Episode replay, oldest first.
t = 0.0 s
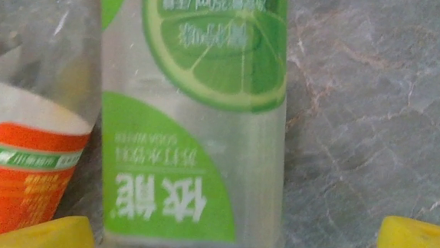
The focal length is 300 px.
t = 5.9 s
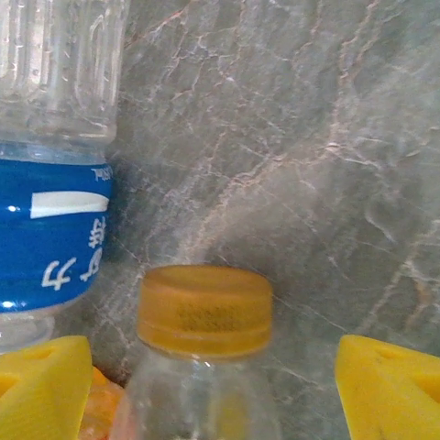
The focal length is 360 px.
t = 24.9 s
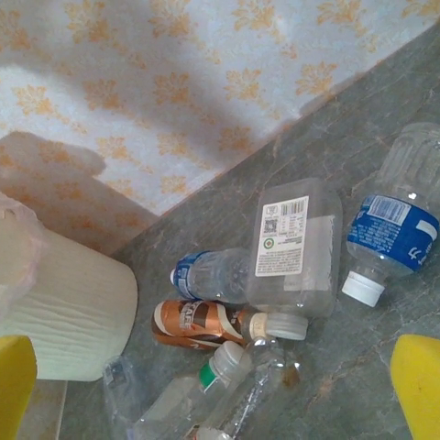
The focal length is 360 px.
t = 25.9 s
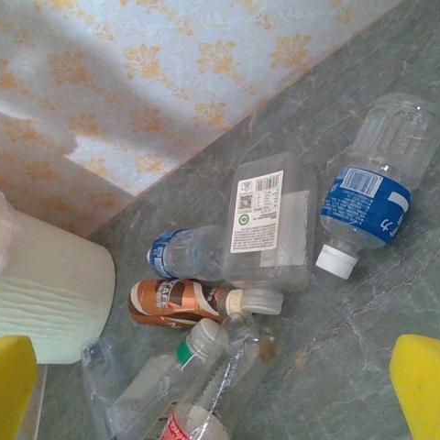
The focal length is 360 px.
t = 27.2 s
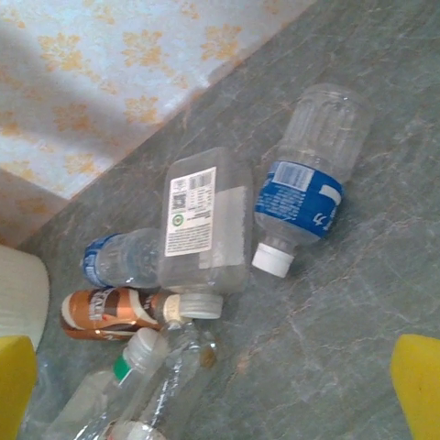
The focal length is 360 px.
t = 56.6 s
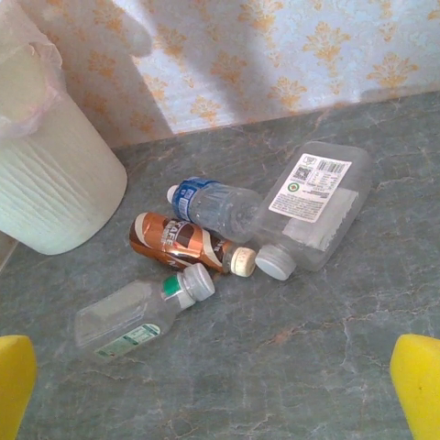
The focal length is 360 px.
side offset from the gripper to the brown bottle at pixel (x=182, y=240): left by 3.6 centimeters
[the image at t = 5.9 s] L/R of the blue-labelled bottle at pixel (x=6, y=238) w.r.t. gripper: left
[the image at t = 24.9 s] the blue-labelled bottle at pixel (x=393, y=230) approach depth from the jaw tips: 18.4 centimeters
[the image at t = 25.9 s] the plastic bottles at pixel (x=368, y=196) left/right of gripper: right
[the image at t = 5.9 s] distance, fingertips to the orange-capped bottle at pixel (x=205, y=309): 1.3 centimeters
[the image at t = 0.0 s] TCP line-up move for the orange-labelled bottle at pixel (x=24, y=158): left by 7.1 centimeters, up by 1.6 centimeters
